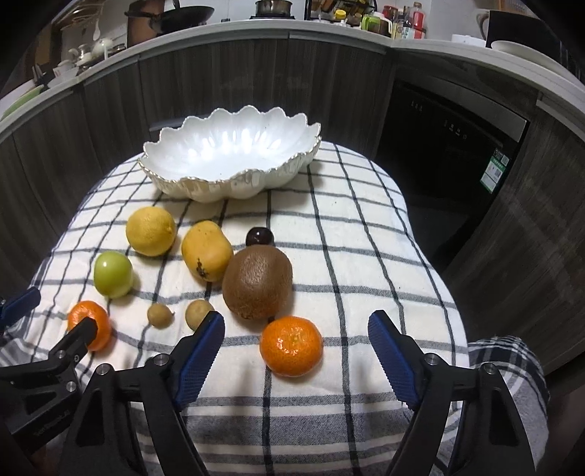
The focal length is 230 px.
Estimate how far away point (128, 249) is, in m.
0.222
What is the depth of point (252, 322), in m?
0.185
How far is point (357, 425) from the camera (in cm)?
12.8
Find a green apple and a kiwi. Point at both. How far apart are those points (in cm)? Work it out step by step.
Green apple: pixel (112, 271), depth ≈ 15.9 cm
Kiwi: pixel (256, 286), depth ≈ 16.0 cm
Gap in the image plane ≈ 14.3 cm
Depth gap = 16.0 - 15.9 = 0.1 cm
Distance = sqrt(gap in the image plane^2 + depth gap^2) = sqrt(14.3^2 + 0.1^2) = 14.3 cm
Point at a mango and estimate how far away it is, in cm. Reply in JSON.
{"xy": [206, 250], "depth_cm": 19.0}
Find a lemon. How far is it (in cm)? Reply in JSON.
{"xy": [151, 229], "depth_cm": 19.1}
